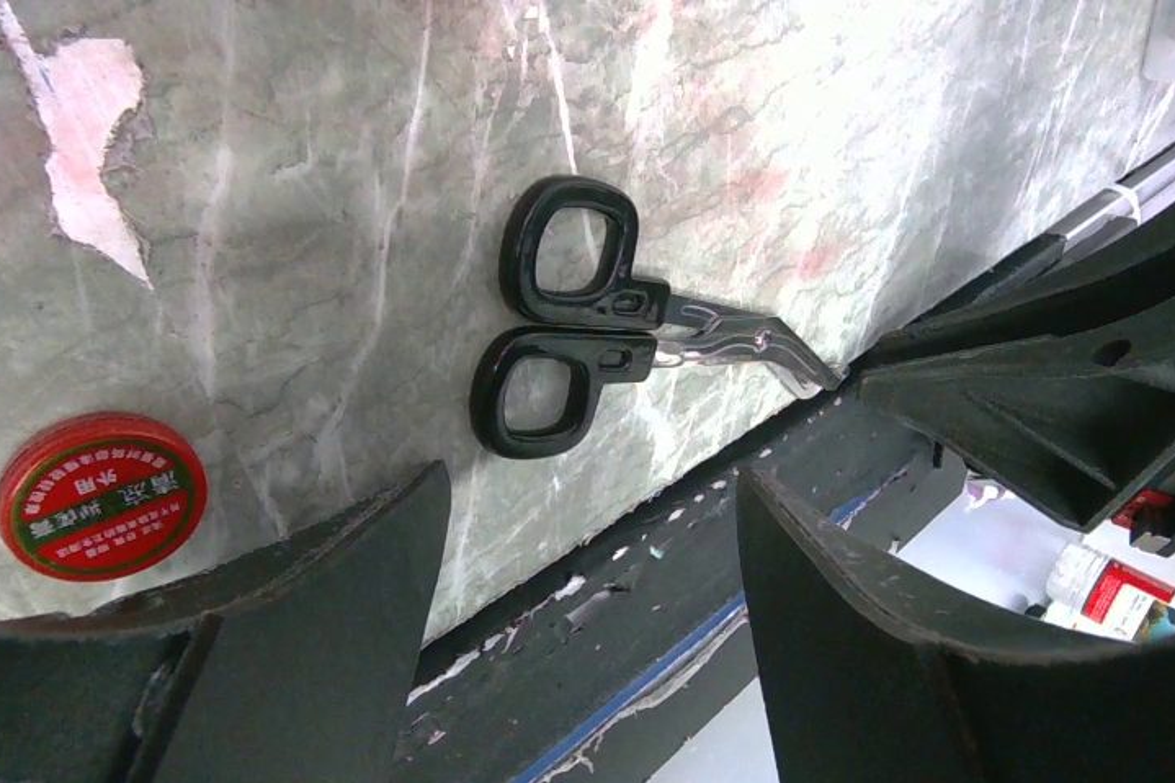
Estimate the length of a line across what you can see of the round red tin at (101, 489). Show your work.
Real size ≈ 2.6 cm
Edge pixels: (101, 412), (101, 581)
Apparent size = 581 − 412 = 169 px
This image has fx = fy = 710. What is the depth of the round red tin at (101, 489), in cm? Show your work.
Distance = focal length × real size ÷ apparent size = 710 × 2.6 ÷ 169 = 10.9 cm
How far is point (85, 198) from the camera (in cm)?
9.6
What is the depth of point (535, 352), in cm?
15.3
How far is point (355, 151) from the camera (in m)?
0.116
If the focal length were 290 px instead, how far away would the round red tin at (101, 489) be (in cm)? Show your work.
Distance = focal length × real size ÷ apparent size = 290 × 2.6 ÷ 169 = 4.5 cm
